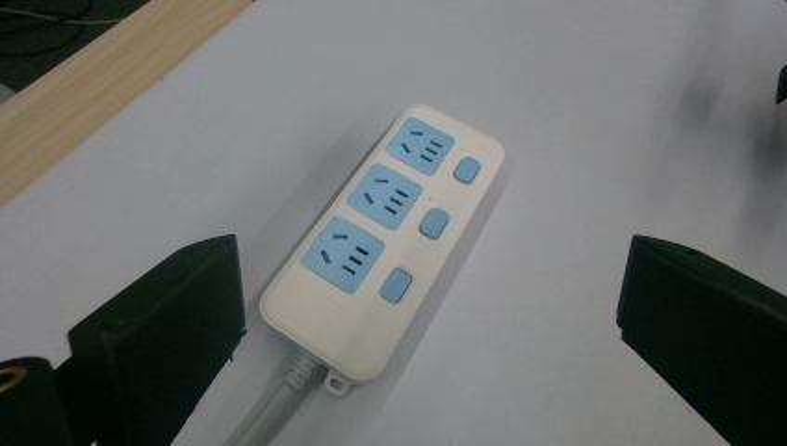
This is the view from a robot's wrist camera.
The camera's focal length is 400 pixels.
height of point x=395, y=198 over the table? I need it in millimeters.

30

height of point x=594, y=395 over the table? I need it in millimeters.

0

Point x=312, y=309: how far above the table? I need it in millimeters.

30

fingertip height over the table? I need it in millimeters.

128

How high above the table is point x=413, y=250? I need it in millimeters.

30

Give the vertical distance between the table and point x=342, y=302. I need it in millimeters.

30

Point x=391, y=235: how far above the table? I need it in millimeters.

30

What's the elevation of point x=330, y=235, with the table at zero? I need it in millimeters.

30

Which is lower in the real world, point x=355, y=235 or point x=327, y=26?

point x=327, y=26

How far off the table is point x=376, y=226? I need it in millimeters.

30

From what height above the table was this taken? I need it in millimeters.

233

